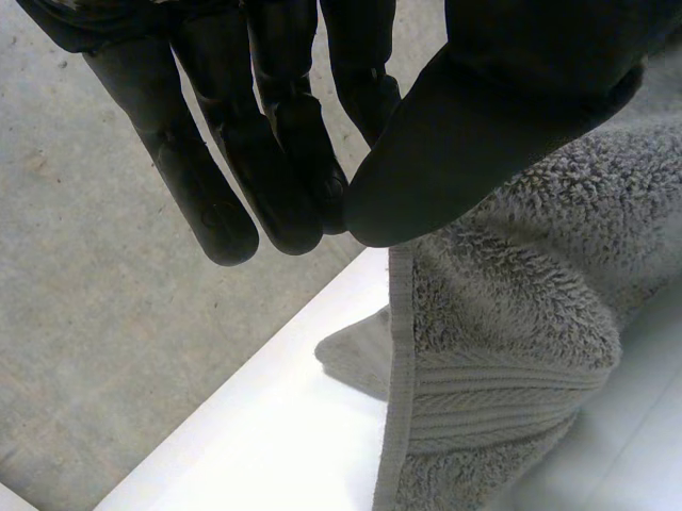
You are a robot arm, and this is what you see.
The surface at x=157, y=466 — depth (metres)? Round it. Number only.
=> 0.57
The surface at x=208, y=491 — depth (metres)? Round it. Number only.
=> 0.43
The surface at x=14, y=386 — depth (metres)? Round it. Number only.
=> 0.57
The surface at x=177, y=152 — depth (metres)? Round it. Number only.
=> 0.12
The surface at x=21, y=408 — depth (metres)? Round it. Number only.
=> 0.57
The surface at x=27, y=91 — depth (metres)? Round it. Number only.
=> 0.56
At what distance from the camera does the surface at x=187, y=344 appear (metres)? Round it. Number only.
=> 0.64
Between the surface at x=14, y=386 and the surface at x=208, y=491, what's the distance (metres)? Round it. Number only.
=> 0.35
